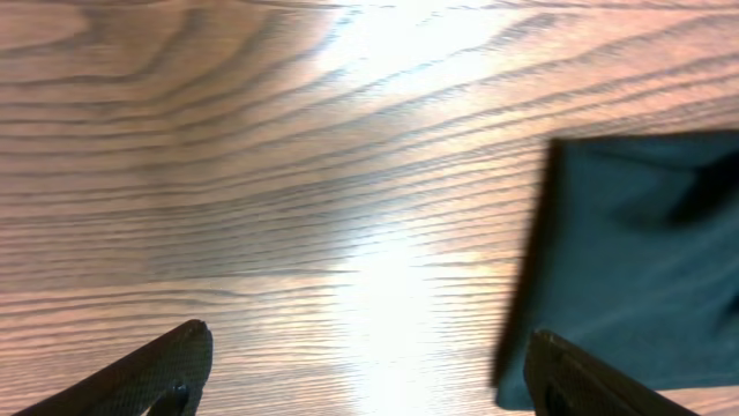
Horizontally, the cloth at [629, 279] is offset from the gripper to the right.
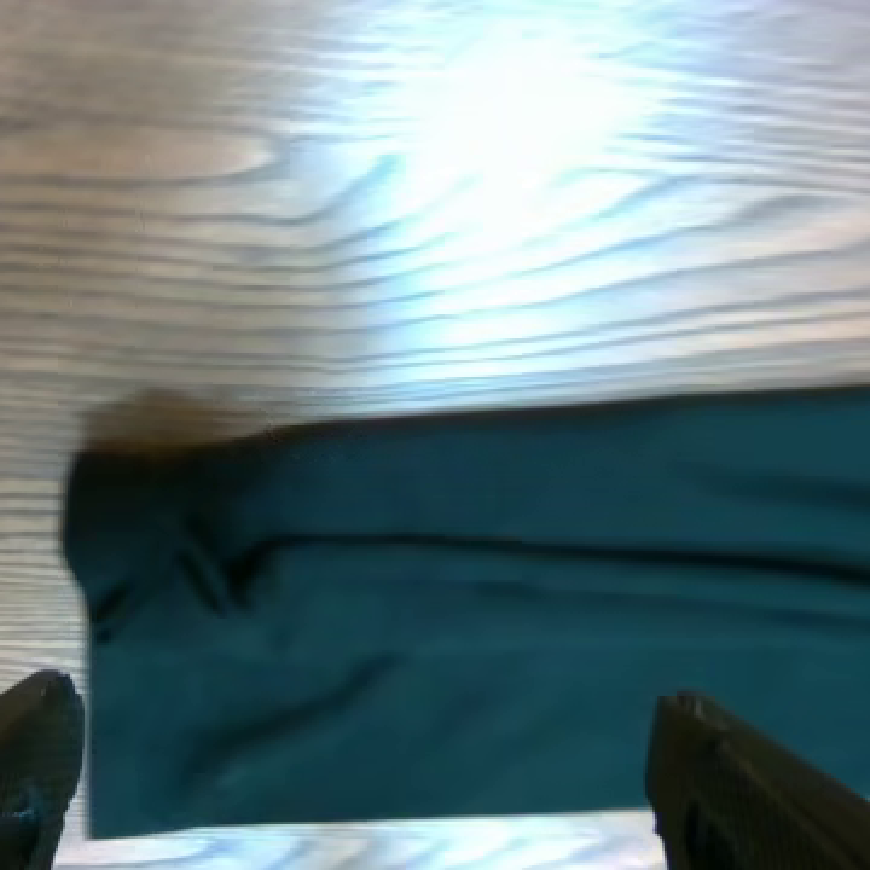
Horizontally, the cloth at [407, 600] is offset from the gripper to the right.
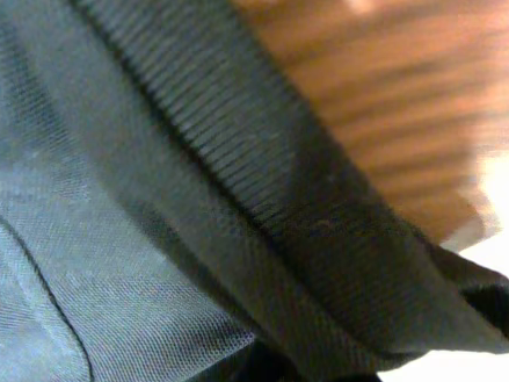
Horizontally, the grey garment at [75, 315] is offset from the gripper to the left.
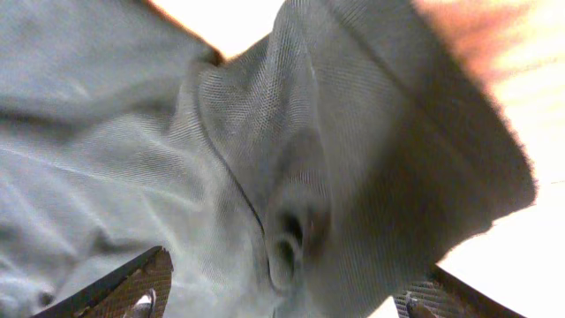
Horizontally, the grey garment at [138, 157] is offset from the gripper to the left.
